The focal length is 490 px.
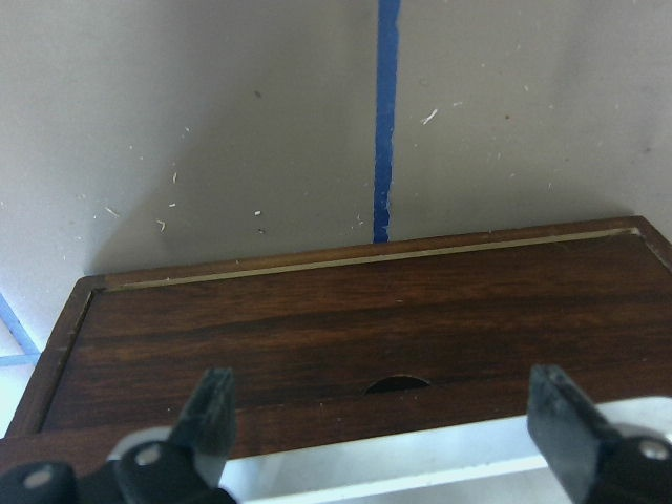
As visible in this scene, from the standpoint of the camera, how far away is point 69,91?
22.6 cm

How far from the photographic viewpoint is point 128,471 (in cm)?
9.2

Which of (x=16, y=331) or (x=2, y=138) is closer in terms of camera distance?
(x=2, y=138)

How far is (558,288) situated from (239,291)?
17.6cm

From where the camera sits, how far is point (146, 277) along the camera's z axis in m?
0.289

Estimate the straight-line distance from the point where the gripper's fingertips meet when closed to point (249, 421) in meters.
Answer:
0.070

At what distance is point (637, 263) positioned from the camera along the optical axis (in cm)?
27.9

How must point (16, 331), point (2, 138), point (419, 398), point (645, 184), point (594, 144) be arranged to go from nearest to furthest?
1. point (419, 398)
2. point (2, 138)
3. point (594, 144)
4. point (645, 184)
5. point (16, 331)

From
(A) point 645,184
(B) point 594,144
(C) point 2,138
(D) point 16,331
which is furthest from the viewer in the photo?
(D) point 16,331

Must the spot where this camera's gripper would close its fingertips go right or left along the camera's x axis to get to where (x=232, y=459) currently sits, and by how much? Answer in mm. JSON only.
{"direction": "left", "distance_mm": 54}

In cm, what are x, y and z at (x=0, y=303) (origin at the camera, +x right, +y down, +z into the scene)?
(-21.3, 3.3, 30.3)

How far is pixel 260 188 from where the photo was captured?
10.58 inches

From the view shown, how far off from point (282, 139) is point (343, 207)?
0.054 meters

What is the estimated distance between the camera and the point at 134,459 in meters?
0.095

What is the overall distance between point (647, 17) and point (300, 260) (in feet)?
0.702

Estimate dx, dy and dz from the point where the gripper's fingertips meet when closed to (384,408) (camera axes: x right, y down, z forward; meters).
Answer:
(0.006, 0.028, 0.048)

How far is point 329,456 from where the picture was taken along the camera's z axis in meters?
0.203

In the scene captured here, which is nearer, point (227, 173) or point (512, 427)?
point (512, 427)

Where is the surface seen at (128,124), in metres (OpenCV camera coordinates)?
(-0.105, -0.062, 0.238)

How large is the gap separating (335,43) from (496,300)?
0.503ft

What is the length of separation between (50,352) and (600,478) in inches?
10.02

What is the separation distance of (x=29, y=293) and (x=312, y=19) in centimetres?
23.5

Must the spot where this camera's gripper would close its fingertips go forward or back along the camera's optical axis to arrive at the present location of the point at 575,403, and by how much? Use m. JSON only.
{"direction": "back", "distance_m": 0.041}

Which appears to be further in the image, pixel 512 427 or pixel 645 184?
pixel 645 184

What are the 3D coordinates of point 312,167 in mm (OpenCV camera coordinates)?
(-17, -45, 264)

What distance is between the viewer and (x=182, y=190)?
26.5 centimetres

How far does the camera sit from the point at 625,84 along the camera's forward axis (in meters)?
0.250
